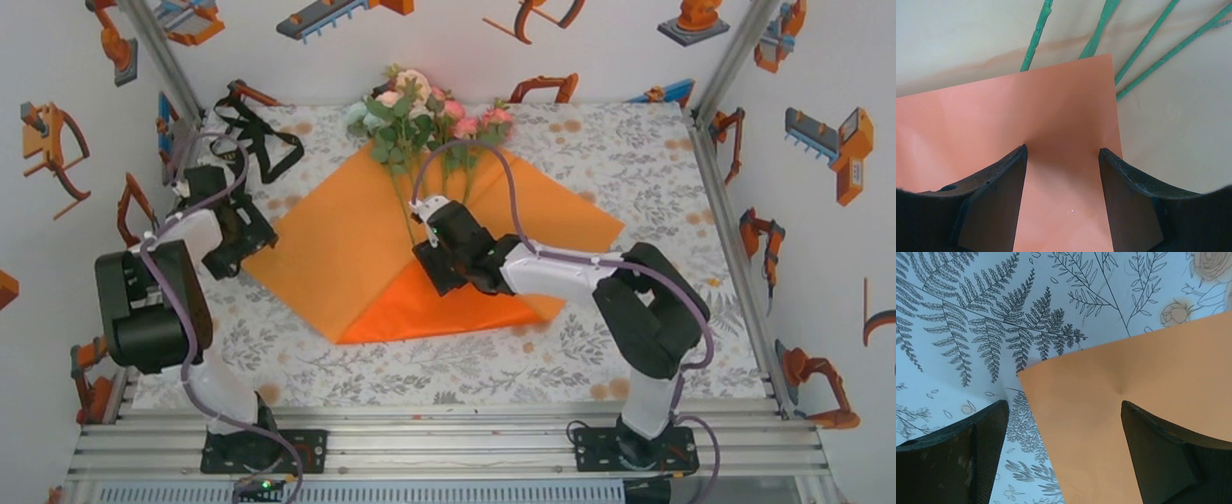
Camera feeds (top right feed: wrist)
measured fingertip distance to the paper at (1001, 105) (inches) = 2.3
